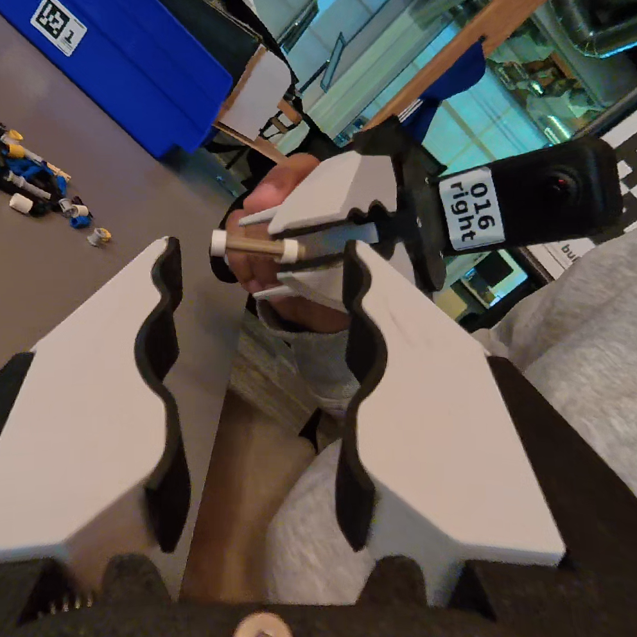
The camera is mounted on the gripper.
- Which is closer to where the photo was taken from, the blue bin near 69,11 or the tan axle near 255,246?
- Going with the tan axle.
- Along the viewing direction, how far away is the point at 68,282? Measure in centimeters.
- Close to 23.4 cm.
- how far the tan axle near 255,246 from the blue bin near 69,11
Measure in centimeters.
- They're about 39.2 cm apart.
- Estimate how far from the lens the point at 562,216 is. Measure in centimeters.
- That's 25.0 cm.
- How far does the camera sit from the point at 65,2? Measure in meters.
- Estimated at 0.395 m.
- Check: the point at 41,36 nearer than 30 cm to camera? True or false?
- false
